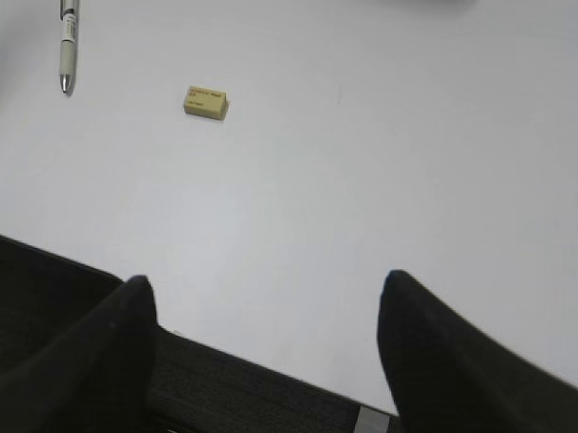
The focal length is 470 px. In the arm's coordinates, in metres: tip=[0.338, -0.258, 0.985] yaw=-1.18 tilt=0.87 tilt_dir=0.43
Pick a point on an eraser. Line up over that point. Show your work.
Eraser: at (203, 102)
Where the gripper would land: (283, 418)
Offset right in the image ≈ -0.056 m
Offset up in the image ≈ 0.216 m
Image right, in the arm's axes = (cos(yaw), sin(yaw)) = (cos(-1.18), sin(-1.18)) = (0.381, -0.925)
Image up, in the arm's axes = (-sin(yaw), cos(yaw)) = (0.925, 0.381)
Move = offset right × image right + offset up × image up = -0.056 × (0.381, -0.925) + 0.216 × (0.925, 0.381) = (0.178, 0.134) m
Target = tip + move = (0.338, -0.258) + (0.178, 0.134) = (0.516, -0.124) m
Distance to move = √(0.178² + 0.134²) = 0.223 m
Lined up before the move (within 0.02 m)? 0.223 ≥ 0.02, so no
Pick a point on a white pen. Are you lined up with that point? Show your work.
White pen: at (66, 59)
Where the gripper would land: (283, 418)
Offset right in the image ≈ -0.176 m
Offset up in the image ≈ 0.265 m
Image right, in the arm's axes = (cos(yaw), sin(yaw)) = (cos(-1.18), sin(-1.18)) = (0.381, -0.925)
Image up, in the arm's axes = (-sin(yaw), cos(yaw)) = (0.925, 0.381)
Move = offset right × image right + offset up × image up = -0.176 × (0.381, -0.925) + 0.265 × (0.925, 0.381) = (0.178, 0.264) m
Target = tip + move = (0.338, -0.258) + (0.178, 0.264) = (0.516, 0.006) m
Distance to move = √(0.178² + 0.264²) = 0.318 m
Lined up (within 0.02 m)? 0.318 ≥ 0.02, so no
